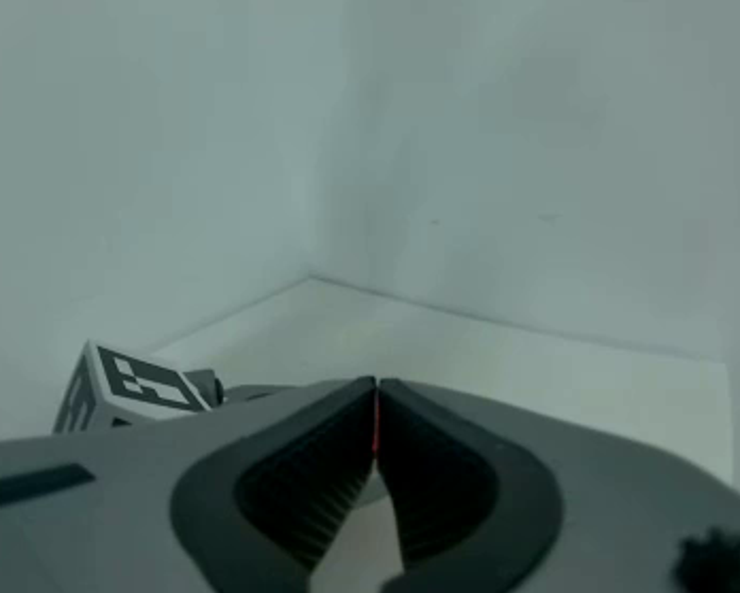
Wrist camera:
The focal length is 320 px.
The surface at (188, 285) to the surface at (560, 341), how far? I need it in cm.

roughly 67.4 centimeters

Answer this for the image: the surface at (453, 124) closer to the camera than the surface at (135, 273)? Answer yes or no.

yes

Which one is more in the foreground, the surface at (547, 177) or the surface at (560, 341)?

the surface at (547, 177)

Of the surface at (188, 285) and the surface at (647, 32), which has the smaller depth?

the surface at (647, 32)

Give the depth of the surface at (232, 224) relative to the camera. I need it in cm.

roughly 66.2 centimeters

